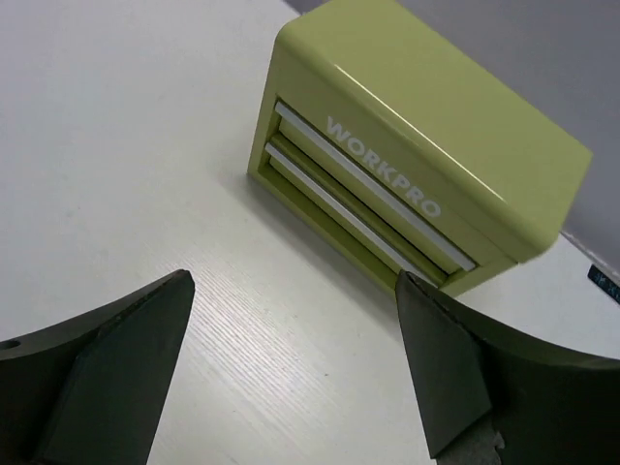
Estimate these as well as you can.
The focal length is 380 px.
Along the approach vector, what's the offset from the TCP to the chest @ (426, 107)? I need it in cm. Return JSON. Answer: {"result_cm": 20.0}
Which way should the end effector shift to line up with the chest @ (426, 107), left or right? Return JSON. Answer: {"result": "right"}
